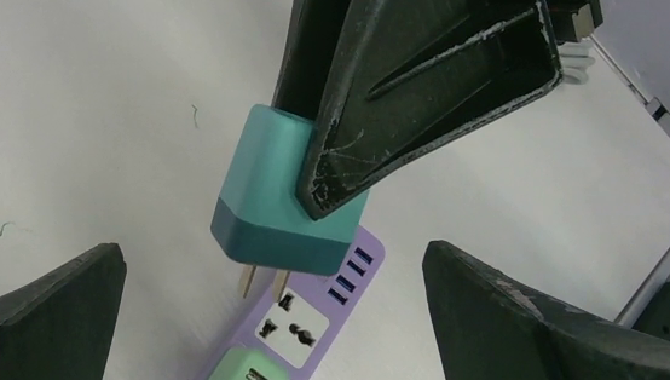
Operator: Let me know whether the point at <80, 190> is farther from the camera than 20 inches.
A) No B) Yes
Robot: A) No
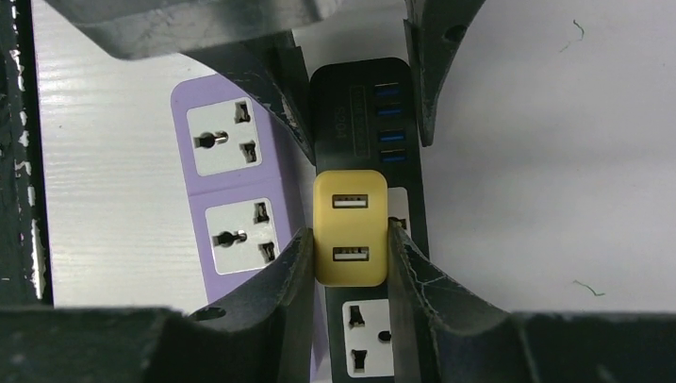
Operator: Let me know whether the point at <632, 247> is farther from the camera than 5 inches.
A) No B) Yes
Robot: B) Yes
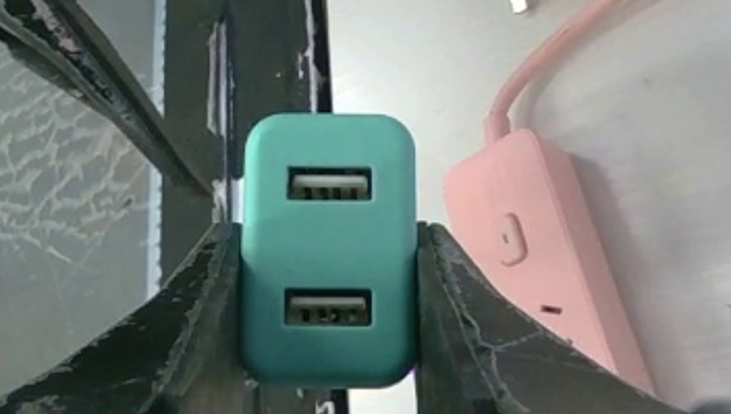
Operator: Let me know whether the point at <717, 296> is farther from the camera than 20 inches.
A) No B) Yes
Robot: A) No
